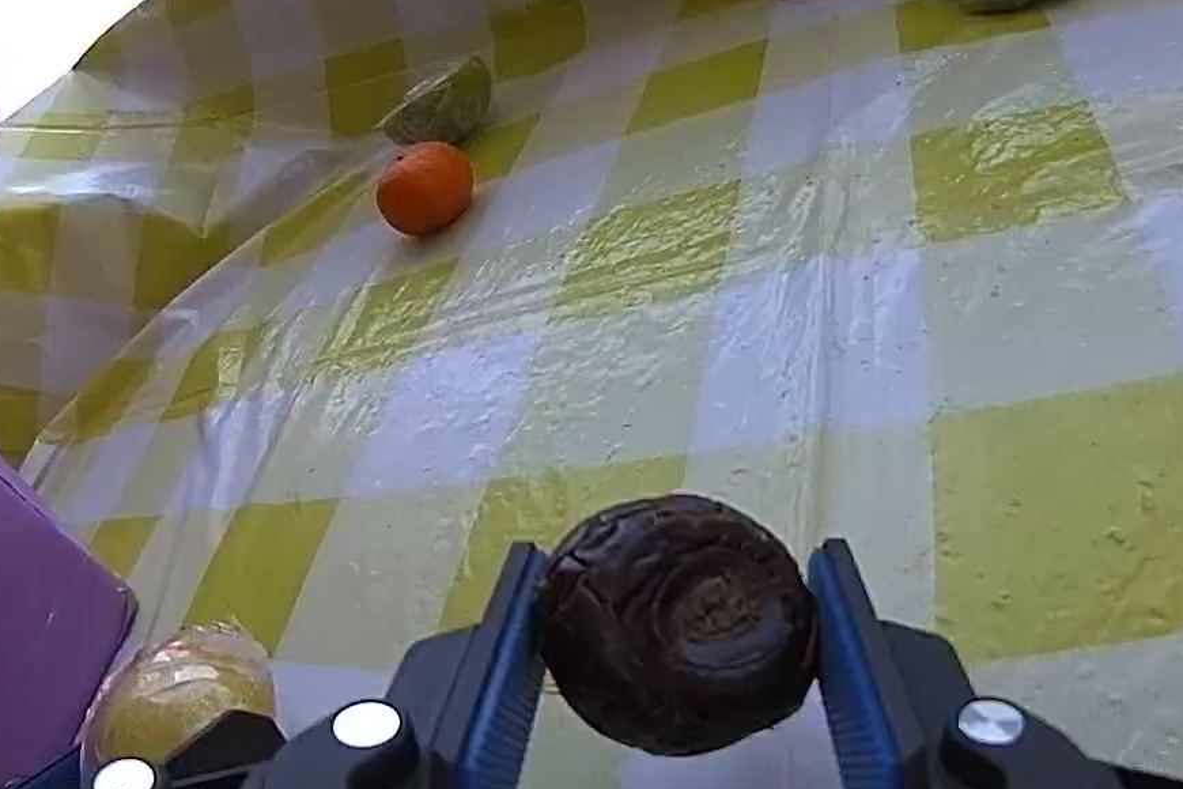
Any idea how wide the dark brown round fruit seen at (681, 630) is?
1.5 inches
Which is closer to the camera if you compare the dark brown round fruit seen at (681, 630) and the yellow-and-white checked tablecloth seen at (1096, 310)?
the dark brown round fruit
